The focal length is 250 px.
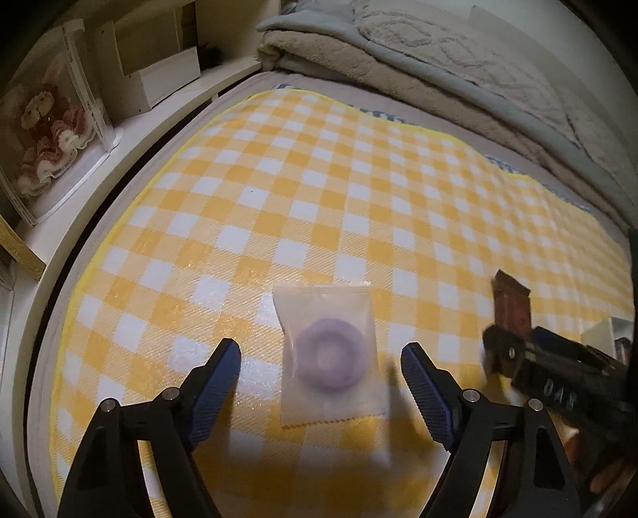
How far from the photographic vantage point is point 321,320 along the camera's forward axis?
0.114 m

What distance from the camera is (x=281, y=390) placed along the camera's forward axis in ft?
0.324

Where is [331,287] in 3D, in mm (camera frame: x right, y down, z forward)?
(8, 4, 122)

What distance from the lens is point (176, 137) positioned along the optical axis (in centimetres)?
19.6

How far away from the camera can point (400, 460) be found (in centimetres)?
8.9

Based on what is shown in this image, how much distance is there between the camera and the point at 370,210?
0.155 meters

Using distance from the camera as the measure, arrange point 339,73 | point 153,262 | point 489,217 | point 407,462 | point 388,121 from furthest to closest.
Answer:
point 339,73
point 388,121
point 489,217
point 153,262
point 407,462

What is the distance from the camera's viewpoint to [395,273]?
0.443 feet

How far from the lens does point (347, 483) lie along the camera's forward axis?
0.082m

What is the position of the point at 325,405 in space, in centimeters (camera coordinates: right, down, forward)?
(0.4, 5.4, 9.8)

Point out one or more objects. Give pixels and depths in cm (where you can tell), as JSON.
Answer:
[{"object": "boxed doll", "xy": [44, 124]}, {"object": "wooden shelf", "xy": [132, 52]}, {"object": "yellow checked cloth", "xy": [319, 199], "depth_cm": 15.1}, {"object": "quilt", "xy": [499, 60]}, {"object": "white box", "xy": [168, 80]}]

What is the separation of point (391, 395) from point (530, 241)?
20.8cm

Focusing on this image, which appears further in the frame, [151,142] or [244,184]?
[151,142]

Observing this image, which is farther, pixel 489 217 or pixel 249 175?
pixel 489 217

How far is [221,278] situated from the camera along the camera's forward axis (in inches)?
4.53

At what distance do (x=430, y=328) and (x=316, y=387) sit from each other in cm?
6.7

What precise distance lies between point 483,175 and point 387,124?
12.0cm

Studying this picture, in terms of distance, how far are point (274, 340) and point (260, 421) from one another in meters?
0.037
